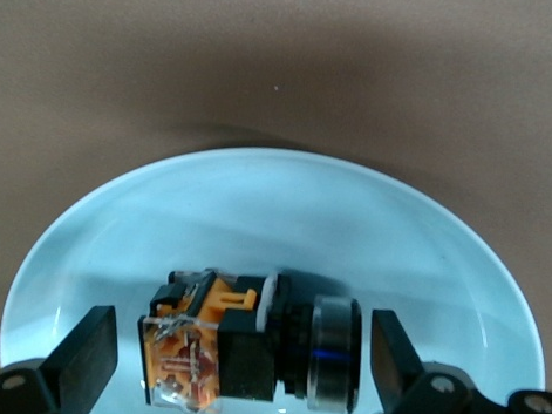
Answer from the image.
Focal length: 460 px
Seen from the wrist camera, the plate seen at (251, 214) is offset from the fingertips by 2 millimeters right.
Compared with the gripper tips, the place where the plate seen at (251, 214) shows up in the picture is higher.
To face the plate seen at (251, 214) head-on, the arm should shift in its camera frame up.
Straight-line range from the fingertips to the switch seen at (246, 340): 32 millimeters.
